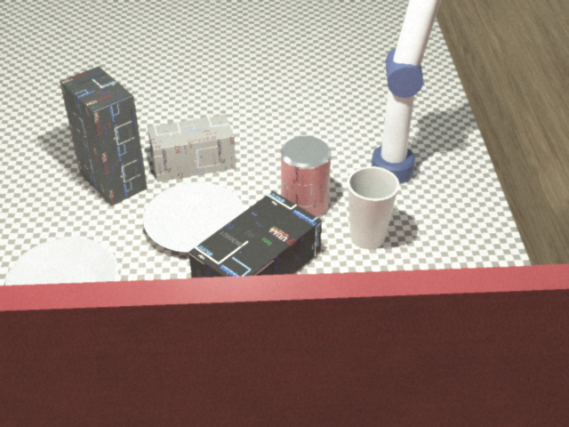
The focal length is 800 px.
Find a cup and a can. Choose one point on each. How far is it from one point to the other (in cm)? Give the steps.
Cup: at (371, 211), depth ≈ 109.9 cm
Can: at (306, 173), depth ≈ 113.8 cm
Offset across the image ≈ 10.4 cm
Depth offset = 113.8 − 109.9 = 3.9 cm
Distance = √(offset across the image² + depth offset²) = √(10.4² + 3.9²) = 11.1 cm
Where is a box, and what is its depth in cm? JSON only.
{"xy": [260, 242], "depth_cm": 108.2}
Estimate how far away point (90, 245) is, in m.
1.14
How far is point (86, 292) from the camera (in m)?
0.47
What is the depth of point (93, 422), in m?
0.54
